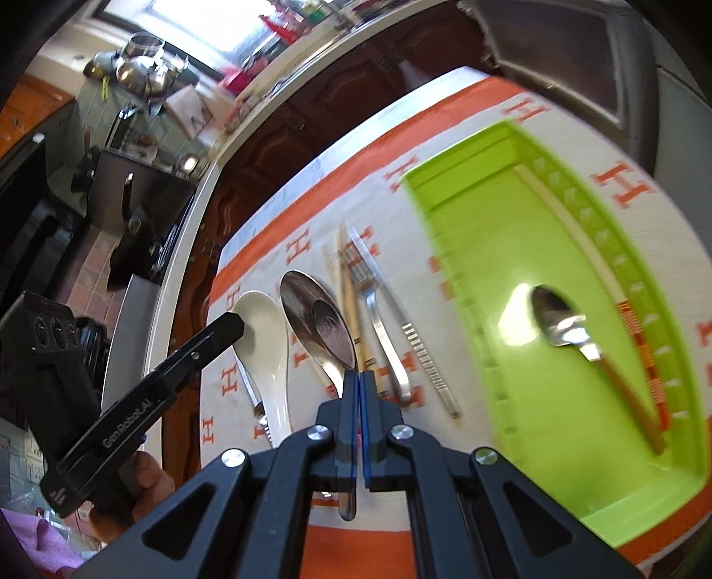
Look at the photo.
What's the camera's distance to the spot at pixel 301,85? About 0.657 m.
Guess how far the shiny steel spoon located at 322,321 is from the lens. About 0.136 m.
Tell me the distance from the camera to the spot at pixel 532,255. 0.167 m.
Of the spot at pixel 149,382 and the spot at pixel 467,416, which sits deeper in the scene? Probably the spot at pixel 467,416.
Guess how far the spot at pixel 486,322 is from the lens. I'd estimate 0.175 m.
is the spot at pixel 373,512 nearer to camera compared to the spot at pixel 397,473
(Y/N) N
